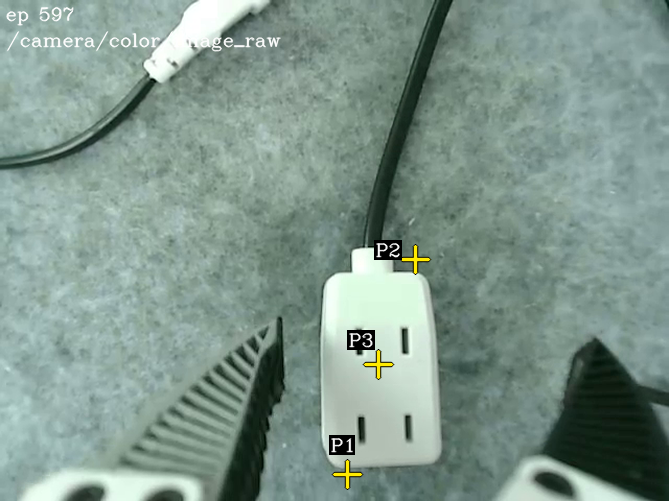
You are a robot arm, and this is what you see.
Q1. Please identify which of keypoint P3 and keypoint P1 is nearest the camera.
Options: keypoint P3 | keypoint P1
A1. keypoint P3

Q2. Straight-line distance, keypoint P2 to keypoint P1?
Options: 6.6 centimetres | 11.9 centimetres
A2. 6.6 centimetres

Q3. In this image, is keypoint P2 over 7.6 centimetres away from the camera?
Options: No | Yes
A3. Yes

